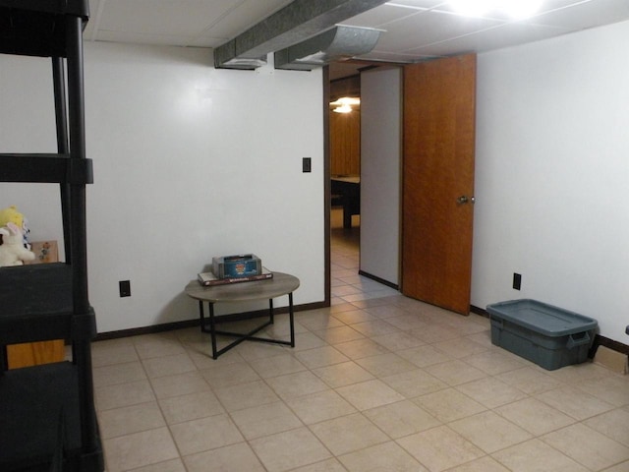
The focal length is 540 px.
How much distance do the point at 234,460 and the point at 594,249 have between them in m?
2.46

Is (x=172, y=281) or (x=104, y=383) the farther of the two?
(x=172, y=281)

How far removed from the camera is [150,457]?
2379mm

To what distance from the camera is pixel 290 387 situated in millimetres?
3049

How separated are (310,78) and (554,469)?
120 inches

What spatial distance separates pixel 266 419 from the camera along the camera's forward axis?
271 cm

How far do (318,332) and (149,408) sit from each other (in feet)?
4.70

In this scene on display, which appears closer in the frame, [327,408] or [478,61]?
[327,408]

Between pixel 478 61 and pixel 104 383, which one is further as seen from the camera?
pixel 478 61

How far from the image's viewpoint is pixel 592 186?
3334 millimetres

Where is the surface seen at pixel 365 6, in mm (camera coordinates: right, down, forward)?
(204, -927, 2197)

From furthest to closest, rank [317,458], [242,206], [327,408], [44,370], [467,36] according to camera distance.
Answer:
[242,206] > [467,36] > [327,408] > [317,458] > [44,370]

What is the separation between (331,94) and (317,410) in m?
5.55

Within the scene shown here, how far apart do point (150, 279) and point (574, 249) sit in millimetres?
2853

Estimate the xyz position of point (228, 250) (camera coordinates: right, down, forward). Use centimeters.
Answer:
(-64, 11, 408)

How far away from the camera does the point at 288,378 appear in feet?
10.4

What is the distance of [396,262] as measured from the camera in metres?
5.07

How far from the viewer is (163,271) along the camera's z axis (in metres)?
3.88

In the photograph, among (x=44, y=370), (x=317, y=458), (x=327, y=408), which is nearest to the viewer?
(x=44, y=370)

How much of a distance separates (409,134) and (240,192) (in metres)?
1.56

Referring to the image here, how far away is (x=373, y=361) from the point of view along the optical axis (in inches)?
134

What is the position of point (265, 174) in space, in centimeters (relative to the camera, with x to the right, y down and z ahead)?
(-37, -46, 411)

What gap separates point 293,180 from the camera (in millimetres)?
4223
